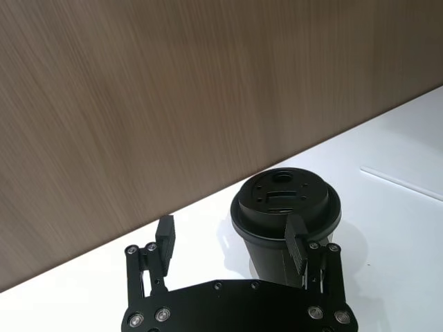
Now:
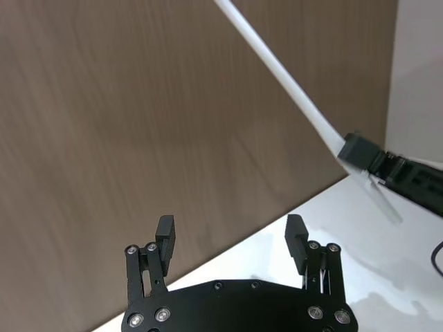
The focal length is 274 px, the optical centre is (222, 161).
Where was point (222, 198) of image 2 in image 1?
[261, 112]
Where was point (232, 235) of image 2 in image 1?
[273, 156]
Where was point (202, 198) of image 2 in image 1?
[240, 110]
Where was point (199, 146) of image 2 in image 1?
[235, 51]
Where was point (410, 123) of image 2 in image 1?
out of view
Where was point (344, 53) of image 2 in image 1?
out of view
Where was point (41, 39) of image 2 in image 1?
out of view
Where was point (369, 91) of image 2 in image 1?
out of view
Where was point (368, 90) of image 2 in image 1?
out of view
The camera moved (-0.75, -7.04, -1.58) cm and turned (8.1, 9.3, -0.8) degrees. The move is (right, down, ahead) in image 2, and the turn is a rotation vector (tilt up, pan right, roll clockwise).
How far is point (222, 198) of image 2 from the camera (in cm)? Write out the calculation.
In image 1: (261, 112)
Lens distortion: small
Corrected for the turn = (261, 112) rotated by (-8.1, -9.3, 0.8) degrees = (216, 152)
Shift in y = 152 - 198 = -46 px
Pixels from centre = 152 - 161 = -9 px
Depth = (focal length * move down - pixels from centre * move ahead) / shift = (274 * (-7.04) - (-9) * (-1.58)) / (-46) = (-1928.96 - 14.22) / (-46) = -1943.18 / (-46) = 42.2 cm
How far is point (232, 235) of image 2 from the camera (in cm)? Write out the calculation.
In image 1: (273, 156)
Lens distortion: small
Corrected for the turn = (273, 156) rotated by (-8.1, -9.3, 0.8) degrees = (228, 195)
Shift in y = 195 - 235 = -40 px
Pixels from centre = 195 - 161 = 34 px
Depth = (focal length * move down - pixels from centre * move ahead) / shift = (274 * (-7.04) - 34 * (-1.58)) / (-40) = (-1928.96 - (-53.72)) / (-40) = -1875.24 / (-40) = 46.9 cm
